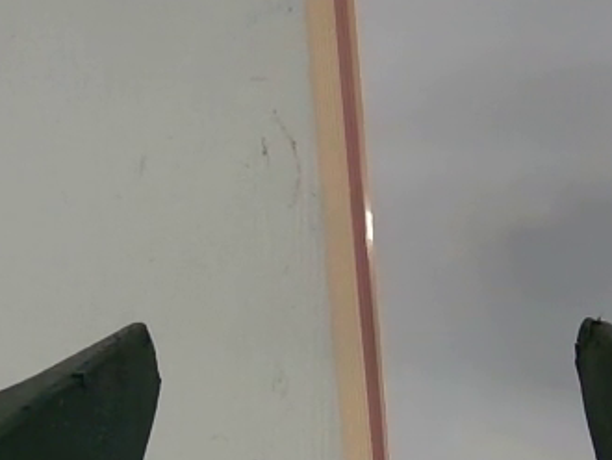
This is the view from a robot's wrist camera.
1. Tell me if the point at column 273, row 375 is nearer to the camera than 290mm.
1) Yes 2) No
2
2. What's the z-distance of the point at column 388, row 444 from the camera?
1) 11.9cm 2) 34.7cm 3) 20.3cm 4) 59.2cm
2
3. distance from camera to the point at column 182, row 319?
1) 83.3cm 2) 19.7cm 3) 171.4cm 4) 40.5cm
4
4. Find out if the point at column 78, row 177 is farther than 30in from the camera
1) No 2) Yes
1
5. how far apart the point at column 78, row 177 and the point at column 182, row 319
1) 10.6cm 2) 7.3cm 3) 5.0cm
1
